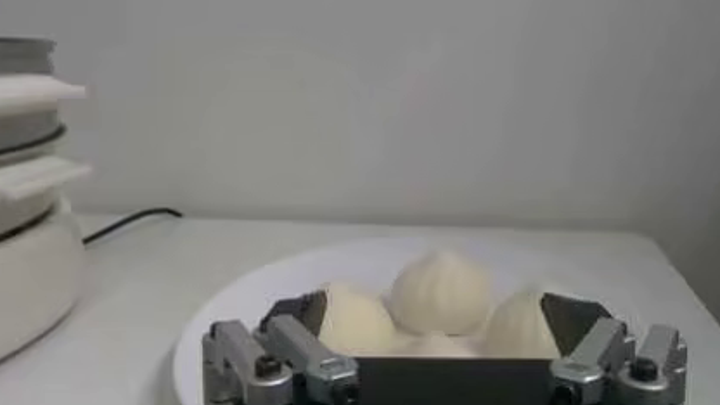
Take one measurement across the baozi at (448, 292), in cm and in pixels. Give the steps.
Physical size ≈ 7.9 cm
Edge pixels: (390, 292), (492, 292)
Apparent size = 492 − 390 = 102 px
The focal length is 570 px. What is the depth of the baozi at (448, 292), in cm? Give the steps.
Distance = focal length × physical size / apparent size = 570 × 7.9 / 102 = 44.1 cm
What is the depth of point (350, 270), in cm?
52.2
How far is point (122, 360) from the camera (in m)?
0.42
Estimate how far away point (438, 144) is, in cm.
65.6
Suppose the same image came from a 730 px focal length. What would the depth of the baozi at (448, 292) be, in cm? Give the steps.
Distance = focal length × physical size / apparent size = 730 × 7.9 / 102 = 56.5 cm
